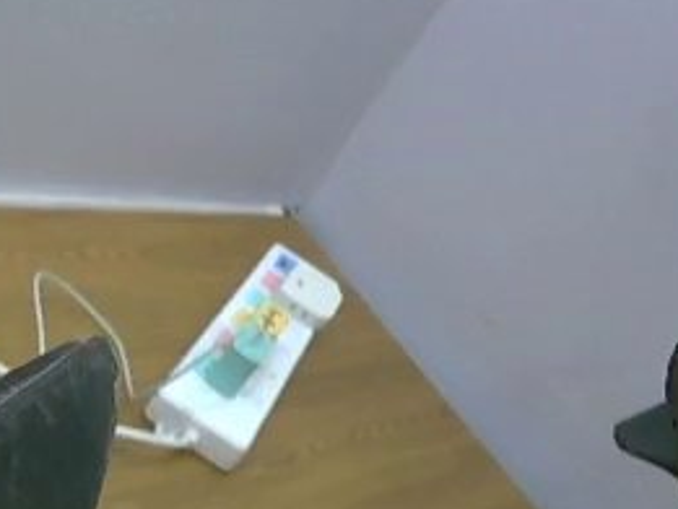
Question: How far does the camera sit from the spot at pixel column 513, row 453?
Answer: It's about 1.012m away.

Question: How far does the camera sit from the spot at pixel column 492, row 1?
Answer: It's about 1.030m away.

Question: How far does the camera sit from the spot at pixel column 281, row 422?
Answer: It's about 0.850m away.

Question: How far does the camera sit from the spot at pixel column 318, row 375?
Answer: It's about 0.934m away.

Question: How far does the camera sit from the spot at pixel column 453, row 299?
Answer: It's about 1.059m away.

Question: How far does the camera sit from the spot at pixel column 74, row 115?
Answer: It's about 0.878m away.

